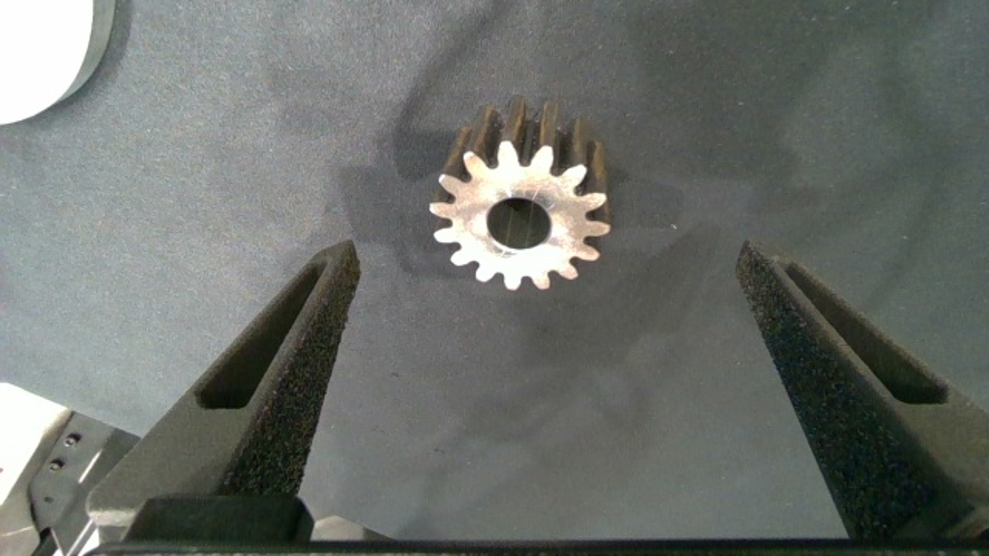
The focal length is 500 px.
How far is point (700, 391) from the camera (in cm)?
19.3
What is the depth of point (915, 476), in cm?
6.9
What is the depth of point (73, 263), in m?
0.186
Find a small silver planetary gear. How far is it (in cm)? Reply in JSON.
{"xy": [496, 215], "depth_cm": 12.3}
